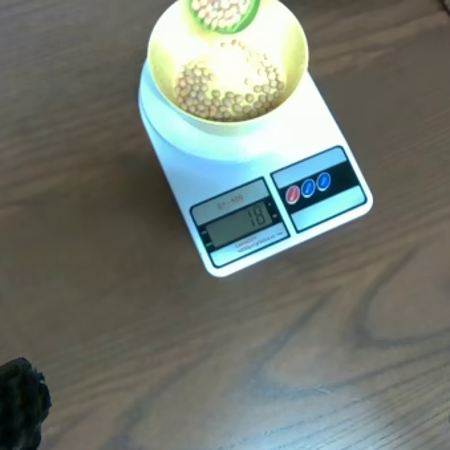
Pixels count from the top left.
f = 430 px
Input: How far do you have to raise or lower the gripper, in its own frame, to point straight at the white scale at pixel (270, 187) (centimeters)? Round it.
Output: 5 cm down
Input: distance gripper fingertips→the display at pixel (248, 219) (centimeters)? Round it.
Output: around 26 cm
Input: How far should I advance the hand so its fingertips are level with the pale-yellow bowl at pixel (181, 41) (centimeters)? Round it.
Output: around 31 cm
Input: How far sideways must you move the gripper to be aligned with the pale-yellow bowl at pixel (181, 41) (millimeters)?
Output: 58 mm to the left
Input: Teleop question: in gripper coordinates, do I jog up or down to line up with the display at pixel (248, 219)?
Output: down
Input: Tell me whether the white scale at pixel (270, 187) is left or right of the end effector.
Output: right
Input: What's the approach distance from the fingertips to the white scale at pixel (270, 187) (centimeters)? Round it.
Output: around 27 cm
